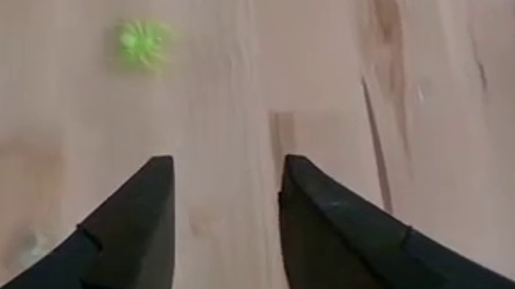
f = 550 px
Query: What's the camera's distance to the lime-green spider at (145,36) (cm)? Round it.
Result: That's 25 cm.
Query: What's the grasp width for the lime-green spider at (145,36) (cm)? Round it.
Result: Close to 2 cm.
